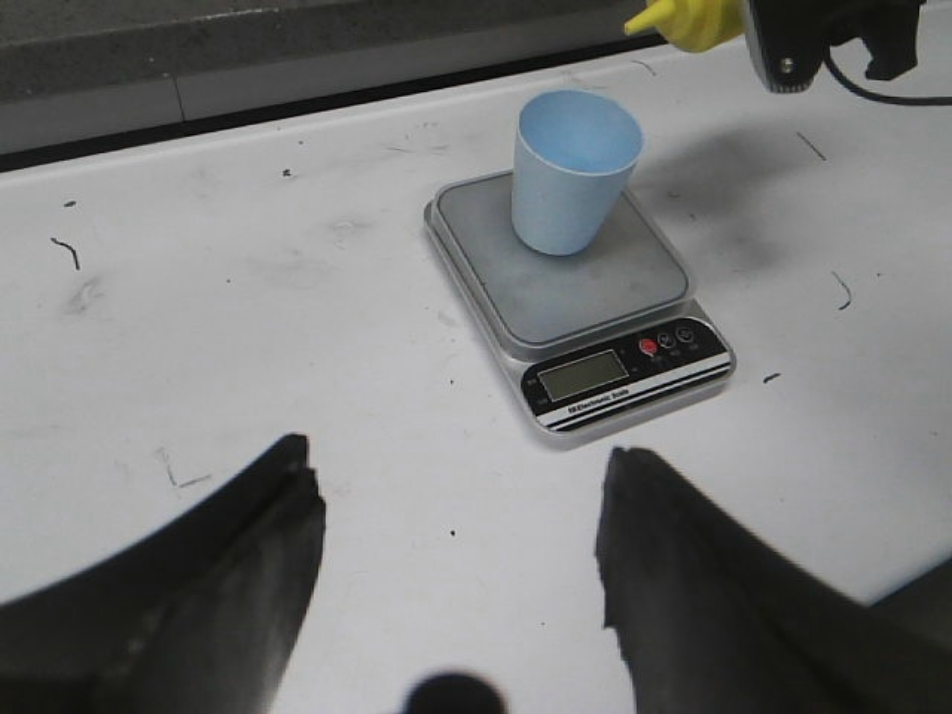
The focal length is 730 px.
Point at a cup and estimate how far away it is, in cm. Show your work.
Location: (580, 142)
Opposite edges: (525, 243), (599, 95)
Size in pixels = sqrt((599 - 525)**2 + (243 - 95)**2) = 165 px
True size ~ 10.0 cm
Distance = focal length * true size / size in pixels = 730 * 10.0 / 165 = 44.2 cm
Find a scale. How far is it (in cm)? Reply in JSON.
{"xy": [600, 335], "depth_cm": 45.9}
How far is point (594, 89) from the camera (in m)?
0.66
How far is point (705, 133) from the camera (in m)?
0.64
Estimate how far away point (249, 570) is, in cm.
7.8
